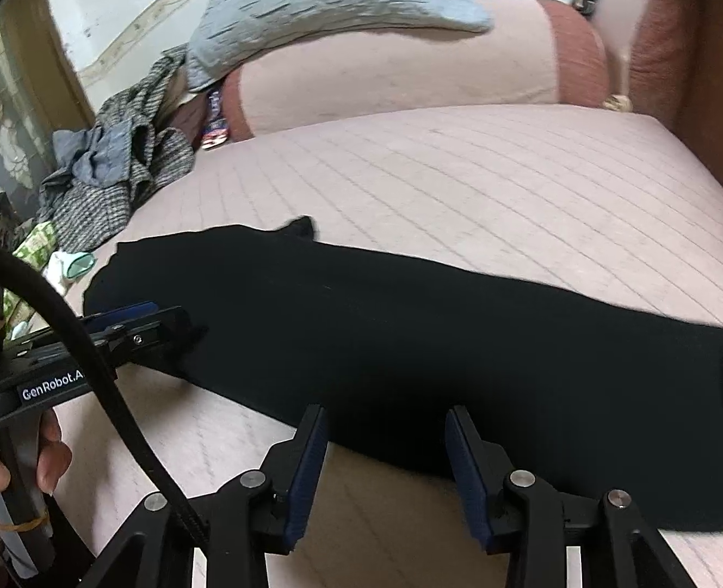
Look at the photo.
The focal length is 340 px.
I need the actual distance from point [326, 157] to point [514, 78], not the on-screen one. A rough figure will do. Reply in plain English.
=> Measured in 3D, the distance from point [326, 157] to point [514, 78] is 32 cm.
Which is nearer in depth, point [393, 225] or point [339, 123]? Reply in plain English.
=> Between point [393, 225] and point [339, 123], the lens is nearest to point [393, 225].
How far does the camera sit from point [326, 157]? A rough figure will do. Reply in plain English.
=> In camera coordinates, point [326, 157] has a depth of 36 cm.
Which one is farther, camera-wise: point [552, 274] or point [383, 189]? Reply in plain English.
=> Between point [552, 274] and point [383, 189], the object deeper in the scene is point [383, 189].
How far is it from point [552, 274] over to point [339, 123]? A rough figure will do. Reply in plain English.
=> A string stretched from point [552, 274] to point [339, 123] would measure 35 cm.
